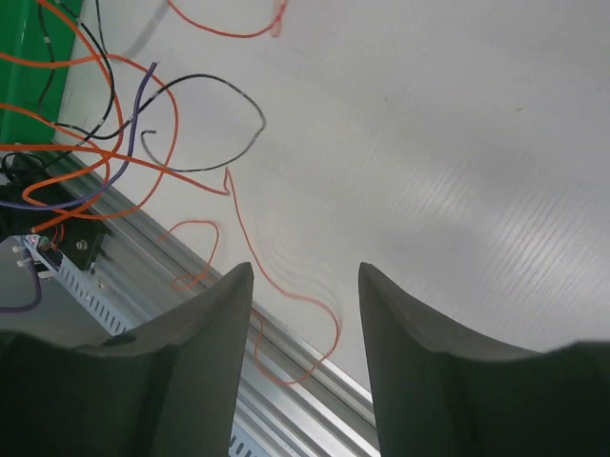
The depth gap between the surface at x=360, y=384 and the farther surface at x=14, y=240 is 19.4 centimetres.
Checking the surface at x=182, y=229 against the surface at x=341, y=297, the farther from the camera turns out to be the surface at x=182, y=229.
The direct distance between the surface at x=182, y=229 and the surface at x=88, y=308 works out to 19.3 centimetres.
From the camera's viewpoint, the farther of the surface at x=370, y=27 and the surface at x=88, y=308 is the surface at x=88, y=308.
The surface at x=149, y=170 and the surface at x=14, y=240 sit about 28.4 centimetres from each other.
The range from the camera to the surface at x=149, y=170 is 42.6 centimetres.
